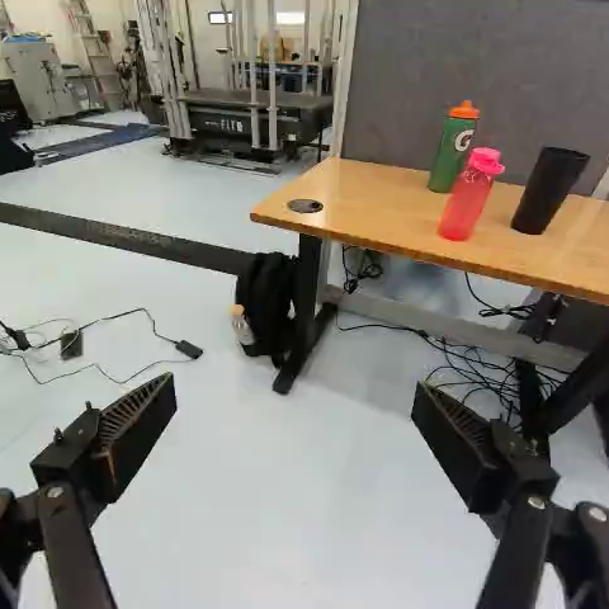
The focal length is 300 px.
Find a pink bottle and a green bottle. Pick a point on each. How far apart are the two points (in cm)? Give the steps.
Pink bottle: pixel (472, 194), depth ≈ 59.5 cm
Green bottle: pixel (454, 151), depth ≈ 81.2 cm
Difference in the image plane ≈ 22.2 cm
Depth difference = 81.2 - 59.5 = 21.7 cm
Distance = √(difference in the image plane² + depth difference²) = √(22.2² + 21.7²) = 31.0 cm
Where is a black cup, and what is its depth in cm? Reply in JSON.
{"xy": [550, 190], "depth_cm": 63.1}
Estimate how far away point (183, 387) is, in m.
1.182
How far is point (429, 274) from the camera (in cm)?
143.5
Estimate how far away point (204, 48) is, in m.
5.428
